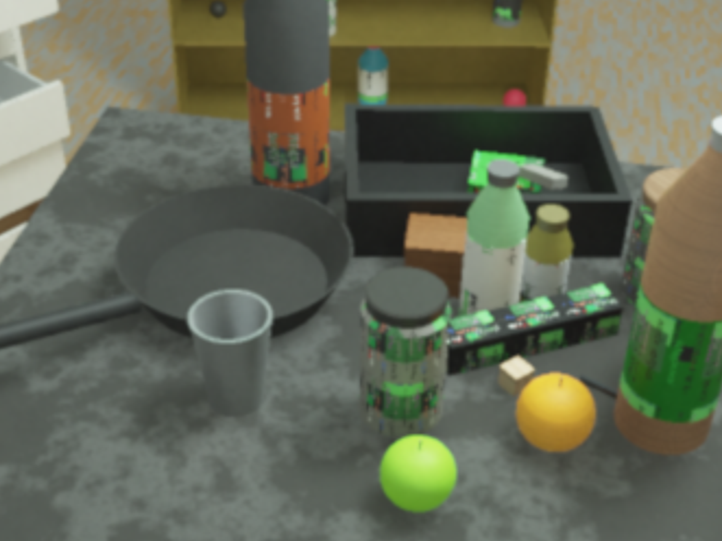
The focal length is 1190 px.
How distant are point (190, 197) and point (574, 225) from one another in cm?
41.4

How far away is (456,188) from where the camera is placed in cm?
139.0

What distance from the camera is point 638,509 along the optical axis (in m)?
1.000

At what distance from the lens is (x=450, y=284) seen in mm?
1220

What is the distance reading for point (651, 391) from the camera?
1.019 m

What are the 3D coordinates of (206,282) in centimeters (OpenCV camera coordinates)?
(-16.0, 1.3, 123.7)

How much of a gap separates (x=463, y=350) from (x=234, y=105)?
1.916 meters

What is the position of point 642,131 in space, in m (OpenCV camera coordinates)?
(0.684, -0.336, 2.882)

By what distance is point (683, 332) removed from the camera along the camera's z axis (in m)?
0.970

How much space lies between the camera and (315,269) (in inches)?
49.54

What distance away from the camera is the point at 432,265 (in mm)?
1207

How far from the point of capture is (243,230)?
1.313 meters

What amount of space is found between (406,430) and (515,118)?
492mm

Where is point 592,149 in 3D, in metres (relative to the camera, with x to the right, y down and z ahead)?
(0.269, -0.141, 1.383)

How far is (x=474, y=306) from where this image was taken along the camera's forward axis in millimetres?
1169
